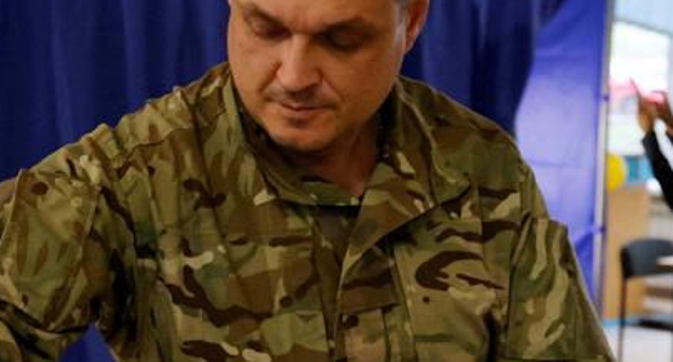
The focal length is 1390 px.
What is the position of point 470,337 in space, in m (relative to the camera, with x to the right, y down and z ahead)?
(0.11, 0.13, 1.13)

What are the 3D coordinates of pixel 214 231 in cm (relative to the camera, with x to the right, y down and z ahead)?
(-10, 4, 111)

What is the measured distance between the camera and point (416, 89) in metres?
1.23

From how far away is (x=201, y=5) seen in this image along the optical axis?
136 inches

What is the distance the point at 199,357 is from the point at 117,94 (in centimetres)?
225

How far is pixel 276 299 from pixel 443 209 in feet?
0.53

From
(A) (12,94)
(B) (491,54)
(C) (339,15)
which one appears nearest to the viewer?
(C) (339,15)

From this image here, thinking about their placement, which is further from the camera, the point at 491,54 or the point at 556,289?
the point at 491,54

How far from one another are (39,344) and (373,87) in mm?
320

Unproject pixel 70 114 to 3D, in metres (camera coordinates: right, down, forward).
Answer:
(-0.61, -0.15, 3.16)

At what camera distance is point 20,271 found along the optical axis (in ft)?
3.34

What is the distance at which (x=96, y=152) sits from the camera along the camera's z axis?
3.62ft

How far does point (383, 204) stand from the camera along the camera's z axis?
1.13 metres

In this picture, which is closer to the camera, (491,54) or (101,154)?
(101,154)

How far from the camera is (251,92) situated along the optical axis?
3.53 feet

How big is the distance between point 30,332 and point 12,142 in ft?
6.83

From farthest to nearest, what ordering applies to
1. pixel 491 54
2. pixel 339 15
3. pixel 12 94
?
pixel 491 54, pixel 12 94, pixel 339 15

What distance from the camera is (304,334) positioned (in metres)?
1.11

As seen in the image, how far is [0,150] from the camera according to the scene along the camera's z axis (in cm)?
303

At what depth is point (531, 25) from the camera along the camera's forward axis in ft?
14.2

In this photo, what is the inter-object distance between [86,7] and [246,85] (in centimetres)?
218

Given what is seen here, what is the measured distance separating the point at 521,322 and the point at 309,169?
8.5 inches
